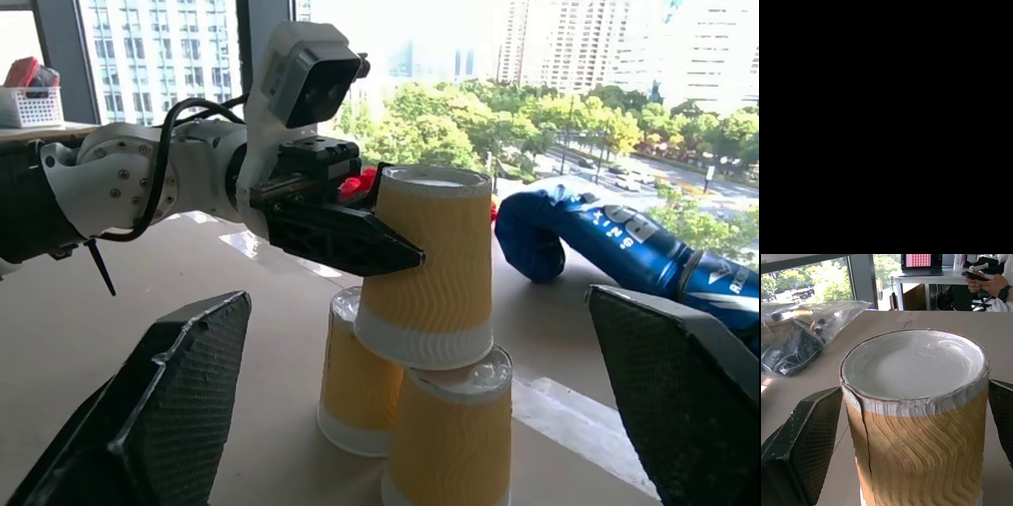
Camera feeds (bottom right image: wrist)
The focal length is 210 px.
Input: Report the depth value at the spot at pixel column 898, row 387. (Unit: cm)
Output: 7.0 centimetres
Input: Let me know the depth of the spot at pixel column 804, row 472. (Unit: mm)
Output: 63 millimetres
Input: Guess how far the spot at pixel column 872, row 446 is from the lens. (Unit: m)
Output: 0.071 metres
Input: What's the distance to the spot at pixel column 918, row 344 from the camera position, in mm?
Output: 94 millimetres
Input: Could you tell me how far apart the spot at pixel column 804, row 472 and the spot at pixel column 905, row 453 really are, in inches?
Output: 1.2 inches
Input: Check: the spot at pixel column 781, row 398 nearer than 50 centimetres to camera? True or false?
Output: true
